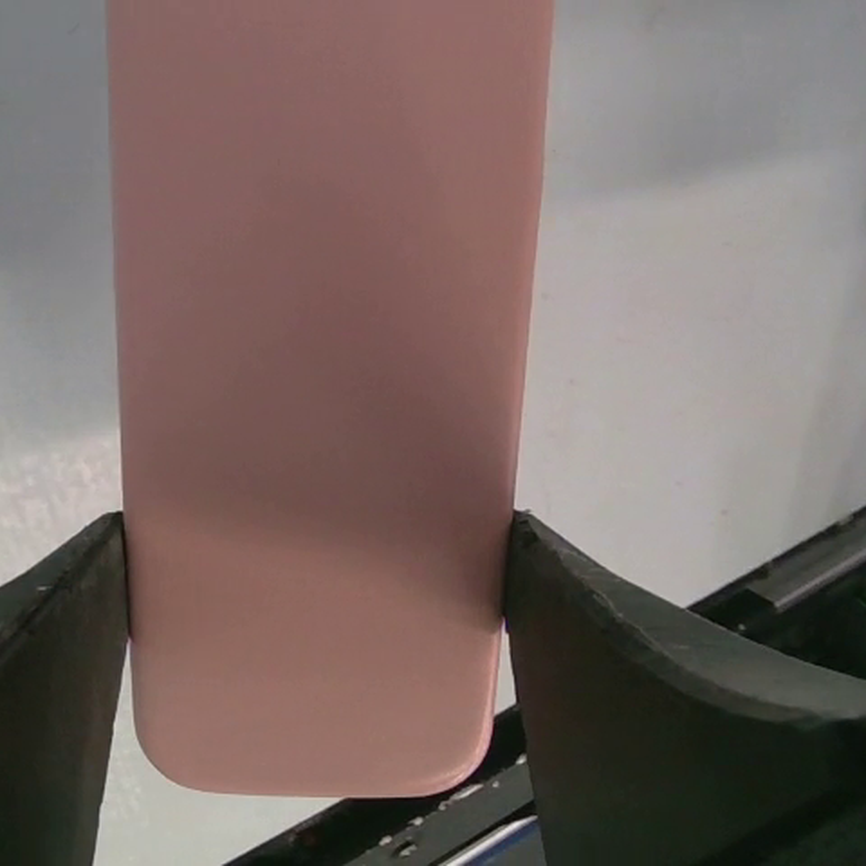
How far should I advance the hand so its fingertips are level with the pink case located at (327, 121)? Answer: About 2.3cm
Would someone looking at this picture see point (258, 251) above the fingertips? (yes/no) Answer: Yes
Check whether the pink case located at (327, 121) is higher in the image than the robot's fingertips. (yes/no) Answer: Yes
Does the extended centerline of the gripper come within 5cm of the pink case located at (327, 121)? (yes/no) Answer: No
